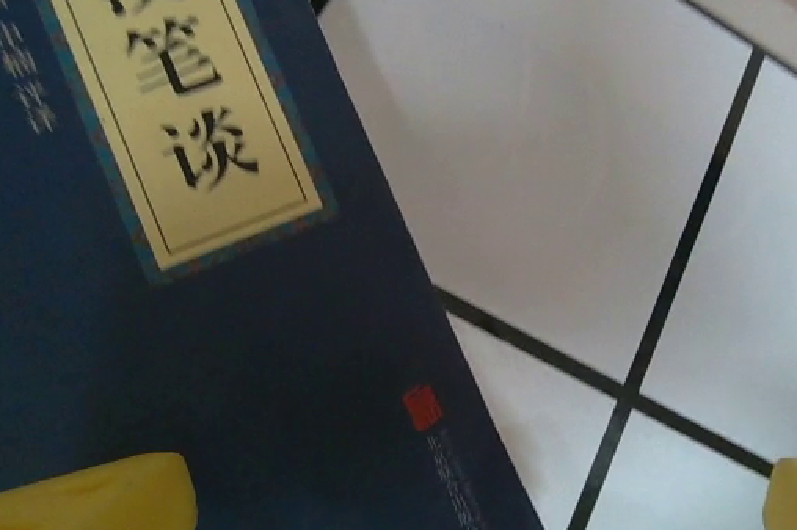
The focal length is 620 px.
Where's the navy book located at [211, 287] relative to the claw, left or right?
Left
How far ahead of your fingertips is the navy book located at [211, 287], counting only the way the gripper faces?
2.7 cm
